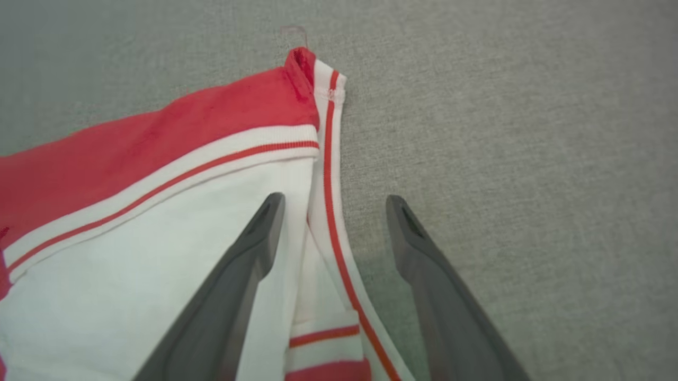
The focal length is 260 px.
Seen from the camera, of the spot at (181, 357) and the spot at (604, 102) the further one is the spot at (604, 102).
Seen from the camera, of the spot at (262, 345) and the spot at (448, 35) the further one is the spot at (448, 35).
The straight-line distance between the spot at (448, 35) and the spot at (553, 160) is 8 centimetres.
